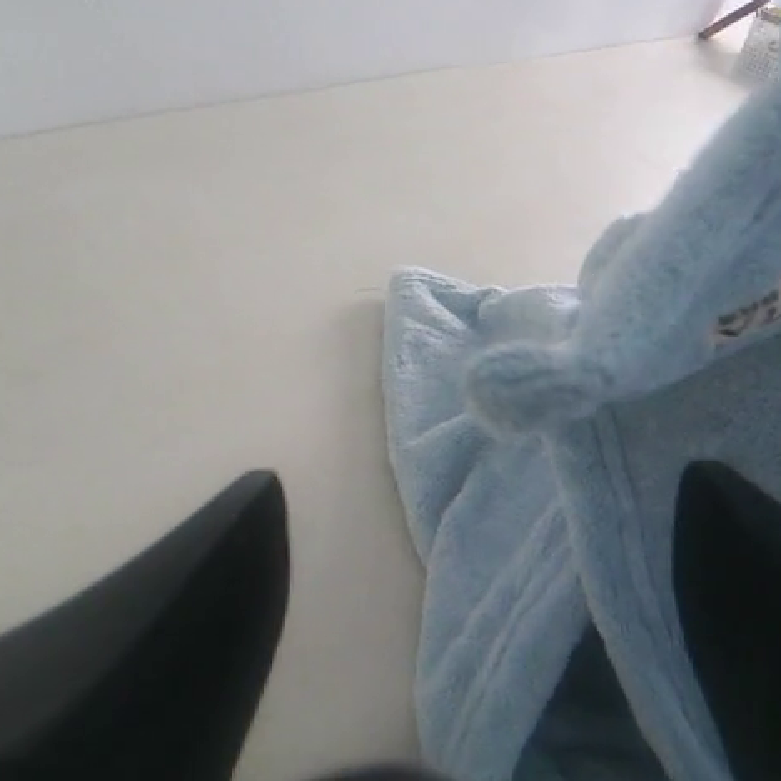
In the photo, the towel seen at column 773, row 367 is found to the right of the gripper.
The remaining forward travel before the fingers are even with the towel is twelve centimetres.
